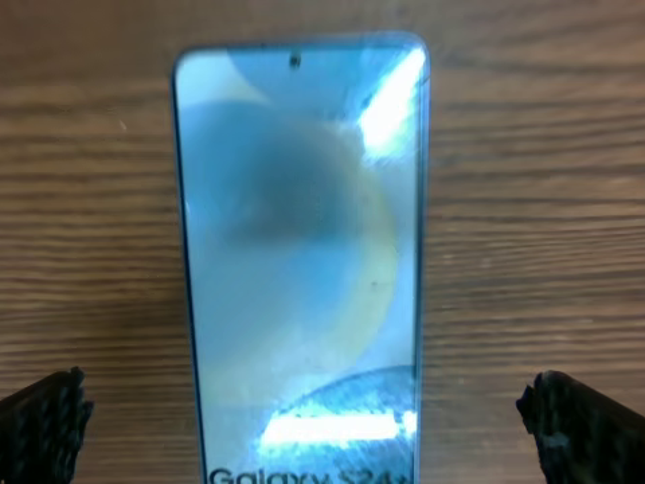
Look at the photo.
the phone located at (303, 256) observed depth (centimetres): 13.8
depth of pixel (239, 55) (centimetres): 12.7
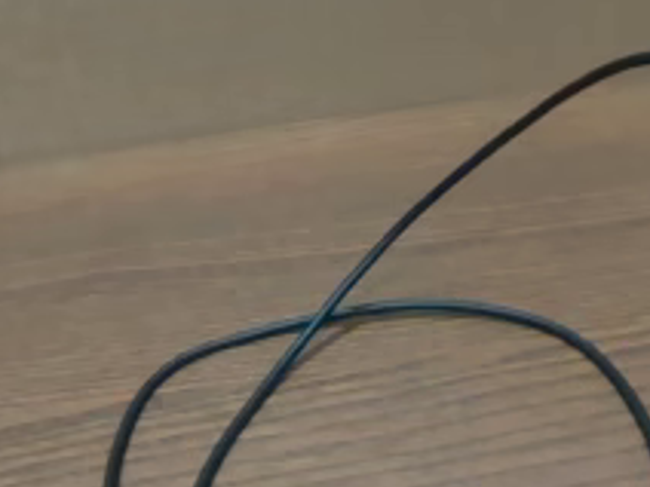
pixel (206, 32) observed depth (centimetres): 60.3
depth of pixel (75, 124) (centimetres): 62.6
